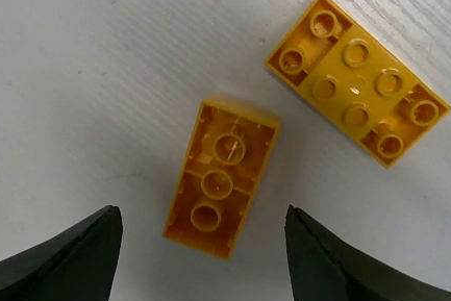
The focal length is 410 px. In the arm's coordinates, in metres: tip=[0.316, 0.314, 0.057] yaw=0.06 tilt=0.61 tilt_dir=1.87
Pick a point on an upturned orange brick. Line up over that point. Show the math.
Upturned orange brick: pixel (223, 177)
Going straight down, the gripper lands at: (212, 198)
Gap right in the image ~ 0.005 m
Gap up in the image ~ 0.009 m
Image right, in the arm's axes = (cos(yaw), sin(yaw)) = (cos(0.06), sin(0.06)) = (0.998, 0.060)
Image up, in the arm's axes = (-sin(yaw), cos(yaw)) = (-0.060, 0.998)
Move = gap right * image right + gap up * image up = 0.005 * (0.998, 0.060) + 0.009 * (-0.060, 0.998) = (0.004, 0.009) m
Target = tip + move = (0.316, 0.314) + (0.004, 0.009) = (0.320, 0.323) m
Length of the move = sqrt(0.004**2 + 0.009**2) = 0.010 m
Lined up already (within 0.02 m)? 0.010 < 0.02, so yes
